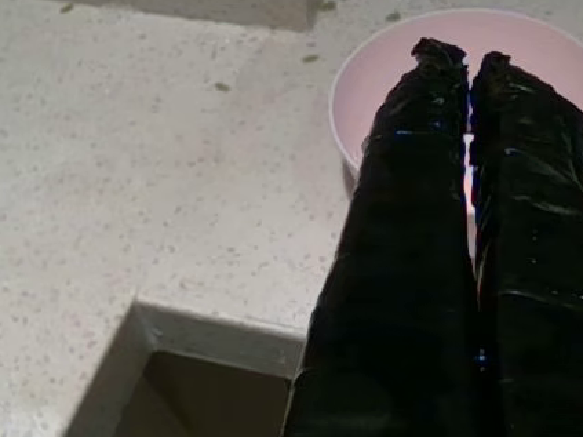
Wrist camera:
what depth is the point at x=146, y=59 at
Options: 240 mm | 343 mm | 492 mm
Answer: 492 mm
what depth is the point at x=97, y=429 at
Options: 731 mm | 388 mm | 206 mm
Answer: 388 mm
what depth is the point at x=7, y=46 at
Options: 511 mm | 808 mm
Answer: 511 mm
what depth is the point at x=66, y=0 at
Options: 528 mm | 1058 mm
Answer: 528 mm
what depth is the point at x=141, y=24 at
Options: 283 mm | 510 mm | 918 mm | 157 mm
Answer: 510 mm
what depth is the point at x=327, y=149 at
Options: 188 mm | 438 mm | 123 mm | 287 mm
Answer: 438 mm
